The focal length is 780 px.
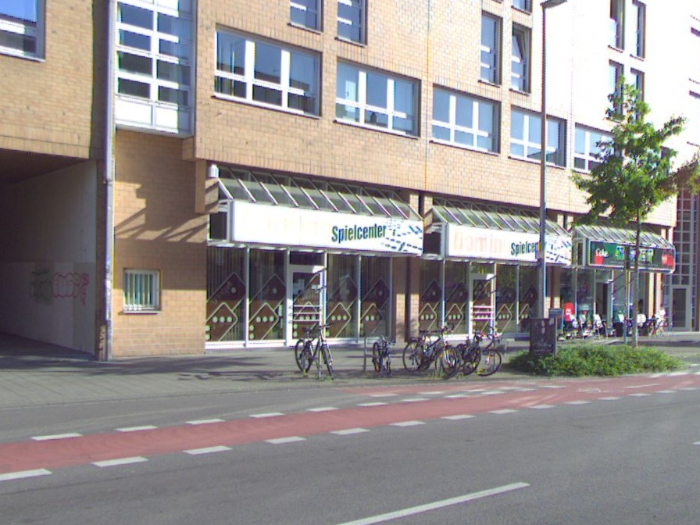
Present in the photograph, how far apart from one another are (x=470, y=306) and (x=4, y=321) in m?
14.8

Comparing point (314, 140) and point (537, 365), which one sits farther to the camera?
point (314, 140)

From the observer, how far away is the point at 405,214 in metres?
22.9

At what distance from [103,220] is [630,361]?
13.1 metres

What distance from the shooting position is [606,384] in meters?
15.2

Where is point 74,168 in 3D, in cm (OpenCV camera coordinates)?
(-653, -214, 1852)

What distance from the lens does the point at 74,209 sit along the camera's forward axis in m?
18.5

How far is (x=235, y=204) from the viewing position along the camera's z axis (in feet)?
62.5

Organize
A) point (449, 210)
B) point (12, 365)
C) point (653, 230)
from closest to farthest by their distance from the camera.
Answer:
point (12, 365)
point (449, 210)
point (653, 230)

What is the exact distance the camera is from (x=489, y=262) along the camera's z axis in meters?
27.6

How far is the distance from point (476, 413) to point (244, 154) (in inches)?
437

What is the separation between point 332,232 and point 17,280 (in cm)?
895

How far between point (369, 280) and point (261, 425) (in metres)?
14.4

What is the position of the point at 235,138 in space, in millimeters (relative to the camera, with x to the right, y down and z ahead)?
(-2877, -2988, 19699)

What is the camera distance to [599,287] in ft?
119

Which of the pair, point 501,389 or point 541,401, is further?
point 501,389

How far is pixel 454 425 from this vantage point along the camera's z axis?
9.68 meters

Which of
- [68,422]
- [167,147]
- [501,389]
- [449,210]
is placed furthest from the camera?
[449,210]

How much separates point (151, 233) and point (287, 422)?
10.1 meters

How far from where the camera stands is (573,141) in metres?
29.2

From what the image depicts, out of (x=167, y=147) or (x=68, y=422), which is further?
(x=167, y=147)

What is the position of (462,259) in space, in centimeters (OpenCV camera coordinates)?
(384, -7, 2662)

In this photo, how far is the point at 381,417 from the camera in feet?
34.0
